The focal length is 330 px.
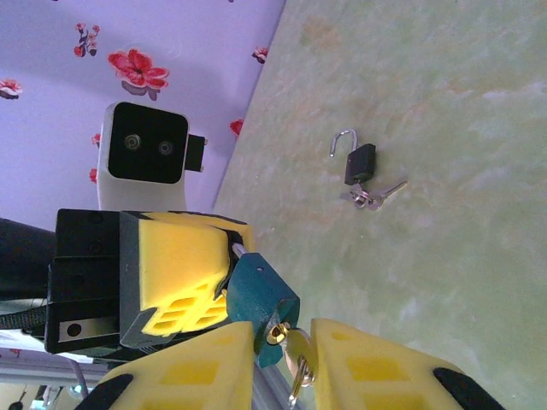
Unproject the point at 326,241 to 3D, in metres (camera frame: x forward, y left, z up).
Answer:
(0.310, -0.047, -0.033)

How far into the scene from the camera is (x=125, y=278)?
0.14 metres

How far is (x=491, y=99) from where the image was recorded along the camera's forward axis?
20.5 cm

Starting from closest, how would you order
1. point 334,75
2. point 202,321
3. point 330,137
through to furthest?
point 202,321 → point 330,137 → point 334,75

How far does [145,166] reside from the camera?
0.603 ft

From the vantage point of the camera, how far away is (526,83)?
0.19 meters

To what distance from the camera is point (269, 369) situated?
33.4 centimetres

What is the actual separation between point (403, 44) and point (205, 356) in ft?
1.04

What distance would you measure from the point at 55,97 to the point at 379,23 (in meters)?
0.60

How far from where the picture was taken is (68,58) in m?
0.63

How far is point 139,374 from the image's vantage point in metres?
0.06

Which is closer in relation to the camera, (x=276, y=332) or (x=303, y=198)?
(x=276, y=332)

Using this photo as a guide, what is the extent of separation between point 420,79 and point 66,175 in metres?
0.66

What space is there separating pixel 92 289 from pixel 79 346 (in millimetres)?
27

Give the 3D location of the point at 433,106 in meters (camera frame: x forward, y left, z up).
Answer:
(0.245, -0.117, 0.074)

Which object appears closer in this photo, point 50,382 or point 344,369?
point 344,369

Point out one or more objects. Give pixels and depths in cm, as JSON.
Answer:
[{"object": "brass key", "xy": [297, 362], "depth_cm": 8.6}]

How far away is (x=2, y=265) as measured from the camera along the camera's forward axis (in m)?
0.20
